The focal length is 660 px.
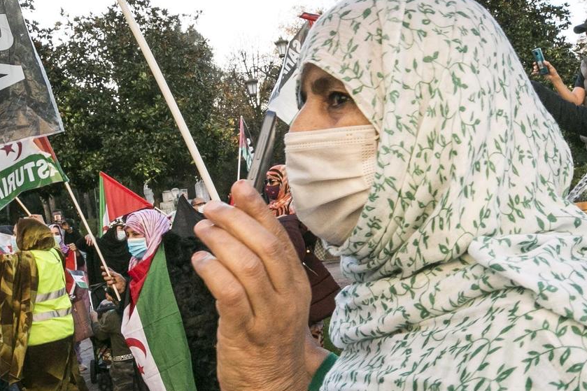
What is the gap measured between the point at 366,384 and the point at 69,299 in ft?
17.0

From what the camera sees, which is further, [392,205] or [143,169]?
[143,169]

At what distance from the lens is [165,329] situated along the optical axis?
11.9 ft

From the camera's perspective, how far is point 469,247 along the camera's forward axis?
3.72ft

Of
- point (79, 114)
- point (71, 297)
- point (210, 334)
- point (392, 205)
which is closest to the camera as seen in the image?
point (392, 205)

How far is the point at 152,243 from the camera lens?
4.91 metres

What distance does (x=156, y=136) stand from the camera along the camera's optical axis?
70.3 feet

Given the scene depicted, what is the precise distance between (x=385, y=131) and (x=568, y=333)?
1.52 feet

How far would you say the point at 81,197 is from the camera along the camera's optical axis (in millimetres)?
28221

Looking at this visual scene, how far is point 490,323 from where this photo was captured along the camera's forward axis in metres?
1.07

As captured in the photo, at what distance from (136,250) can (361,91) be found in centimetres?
480

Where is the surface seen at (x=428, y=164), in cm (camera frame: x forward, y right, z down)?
(121, 24, -5)

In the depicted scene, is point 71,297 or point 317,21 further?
point 71,297

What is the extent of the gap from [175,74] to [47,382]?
710 inches

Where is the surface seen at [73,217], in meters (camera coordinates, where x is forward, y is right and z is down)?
(25.76, -8.71, 0.87)

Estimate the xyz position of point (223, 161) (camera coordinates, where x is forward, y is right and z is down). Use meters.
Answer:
(26.66, -2.87, -1.34)

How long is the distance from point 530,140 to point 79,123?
843 inches

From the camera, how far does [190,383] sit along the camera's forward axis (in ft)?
11.9

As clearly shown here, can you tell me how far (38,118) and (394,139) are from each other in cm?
181

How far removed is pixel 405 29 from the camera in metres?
1.28

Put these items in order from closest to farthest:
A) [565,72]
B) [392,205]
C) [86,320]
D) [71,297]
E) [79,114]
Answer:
[392,205] < [71,297] < [86,320] < [565,72] < [79,114]

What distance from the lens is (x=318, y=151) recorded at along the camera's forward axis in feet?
4.33

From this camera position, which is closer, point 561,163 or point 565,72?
point 561,163
